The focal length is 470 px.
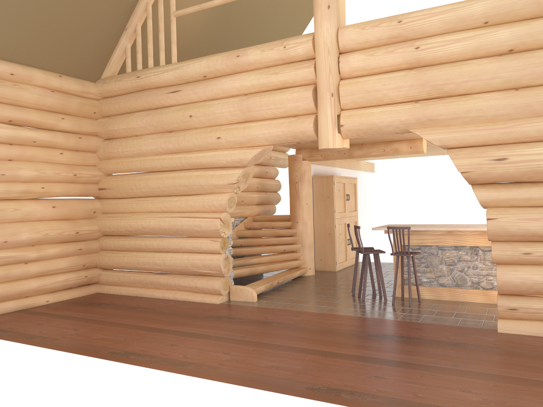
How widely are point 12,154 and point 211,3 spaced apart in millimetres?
4442

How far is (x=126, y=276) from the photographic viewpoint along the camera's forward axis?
952 cm

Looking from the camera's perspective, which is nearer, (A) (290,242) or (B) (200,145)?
(B) (200,145)

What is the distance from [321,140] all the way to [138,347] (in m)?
3.97

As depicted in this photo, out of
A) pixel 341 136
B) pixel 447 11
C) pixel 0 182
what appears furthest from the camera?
pixel 0 182

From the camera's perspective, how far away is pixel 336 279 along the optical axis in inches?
419

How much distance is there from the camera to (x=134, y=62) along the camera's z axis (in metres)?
10.3

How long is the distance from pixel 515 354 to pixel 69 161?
8.24 m

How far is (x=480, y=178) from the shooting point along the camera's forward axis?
6.31 metres

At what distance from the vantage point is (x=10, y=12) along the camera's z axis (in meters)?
7.74

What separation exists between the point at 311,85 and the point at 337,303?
3.71 metres

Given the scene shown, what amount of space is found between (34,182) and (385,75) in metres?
6.50

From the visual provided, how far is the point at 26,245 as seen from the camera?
8.49 metres

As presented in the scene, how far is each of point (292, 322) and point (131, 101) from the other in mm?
5498

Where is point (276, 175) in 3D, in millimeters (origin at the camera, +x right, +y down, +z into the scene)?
(138, -778, 12890)

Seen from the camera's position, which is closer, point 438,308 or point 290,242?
point 438,308

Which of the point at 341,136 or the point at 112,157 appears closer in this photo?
the point at 341,136

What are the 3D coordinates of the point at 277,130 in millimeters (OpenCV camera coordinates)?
(101, -1213, 7764)

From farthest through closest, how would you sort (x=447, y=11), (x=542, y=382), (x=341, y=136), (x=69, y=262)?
(x=69, y=262)
(x=341, y=136)
(x=447, y=11)
(x=542, y=382)

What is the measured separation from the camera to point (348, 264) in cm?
1251

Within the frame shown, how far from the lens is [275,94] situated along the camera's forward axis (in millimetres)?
7789

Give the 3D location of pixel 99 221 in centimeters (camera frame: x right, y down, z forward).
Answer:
(-356, 37, 976)

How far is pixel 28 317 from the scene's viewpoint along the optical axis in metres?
7.74
